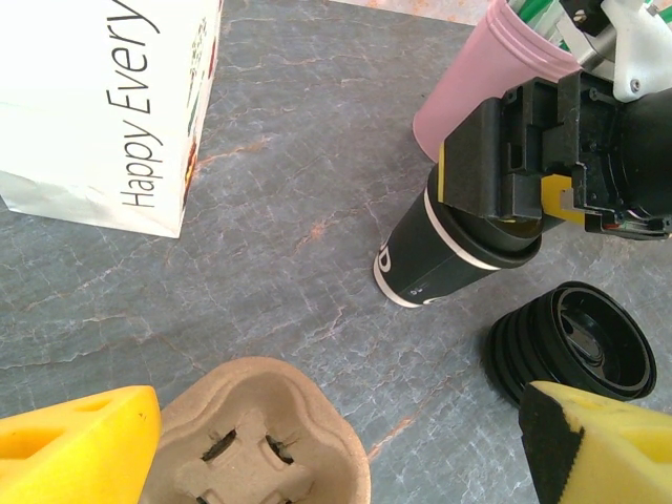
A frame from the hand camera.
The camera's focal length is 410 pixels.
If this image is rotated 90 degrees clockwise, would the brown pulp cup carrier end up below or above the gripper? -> above
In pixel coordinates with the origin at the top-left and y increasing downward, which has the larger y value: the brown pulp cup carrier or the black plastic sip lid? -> the brown pulp cup carrier
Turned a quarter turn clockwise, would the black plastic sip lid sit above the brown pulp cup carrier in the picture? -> no
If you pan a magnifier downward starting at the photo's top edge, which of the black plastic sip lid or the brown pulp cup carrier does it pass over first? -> the black plastic sip lid
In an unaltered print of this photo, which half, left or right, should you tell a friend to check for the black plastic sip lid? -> right
